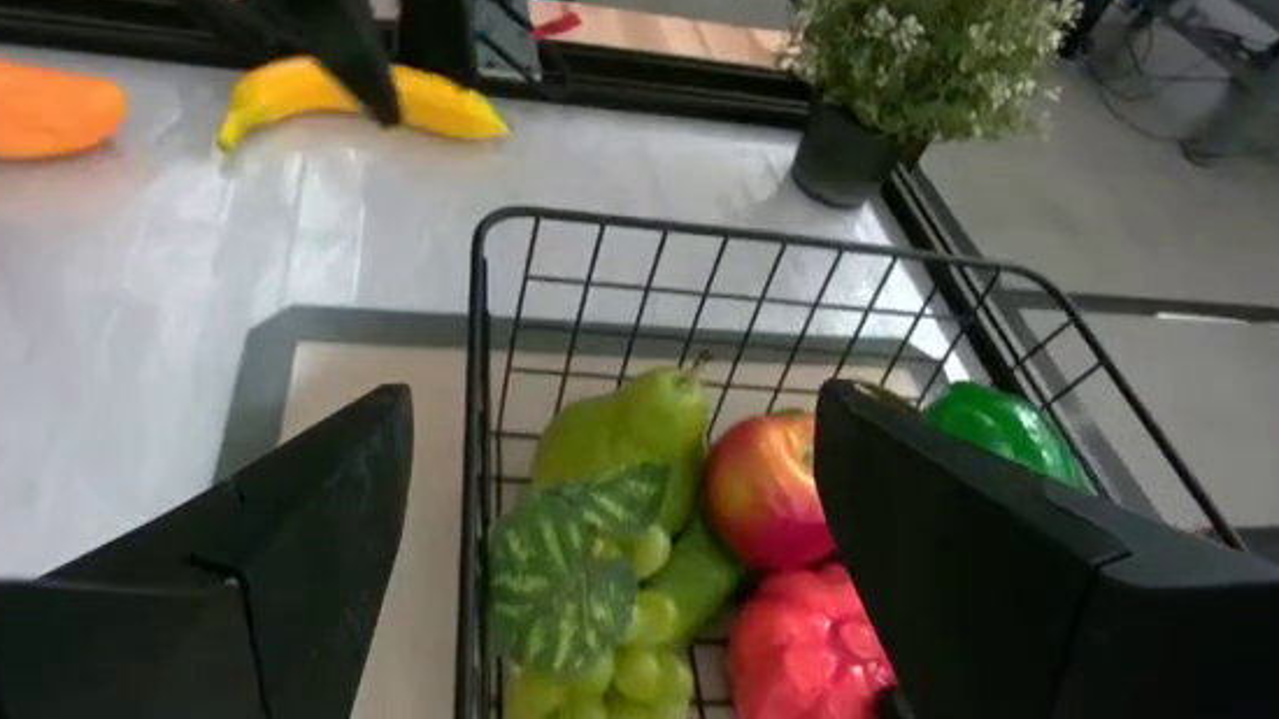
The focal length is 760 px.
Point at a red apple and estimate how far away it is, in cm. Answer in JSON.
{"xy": [766, 517], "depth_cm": 29.2}
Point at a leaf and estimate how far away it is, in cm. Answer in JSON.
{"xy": [559, 589], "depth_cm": 22.4}
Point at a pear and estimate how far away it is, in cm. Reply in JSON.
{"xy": [626, 426], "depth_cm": 30.8}
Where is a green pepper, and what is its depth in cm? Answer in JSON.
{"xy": [977, 415], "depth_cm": 31.2}
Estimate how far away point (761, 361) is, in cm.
46.0
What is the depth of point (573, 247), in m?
0.50
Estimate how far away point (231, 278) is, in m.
0.42
